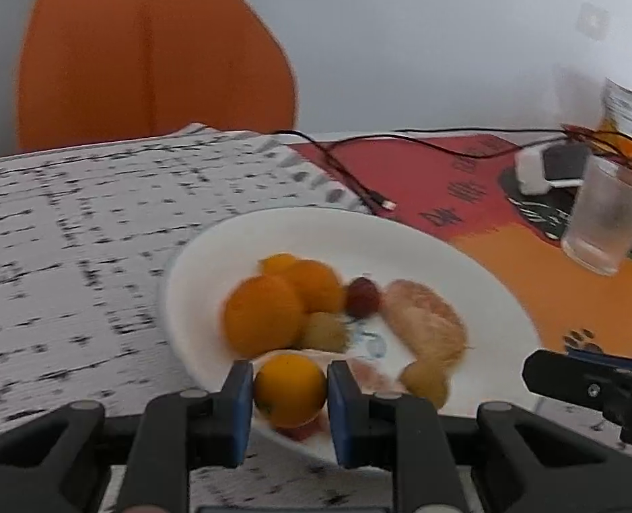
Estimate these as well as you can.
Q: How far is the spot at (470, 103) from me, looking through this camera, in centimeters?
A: About 89 cm
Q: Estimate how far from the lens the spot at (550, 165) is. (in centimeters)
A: About 58 cm
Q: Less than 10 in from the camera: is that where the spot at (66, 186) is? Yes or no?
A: No
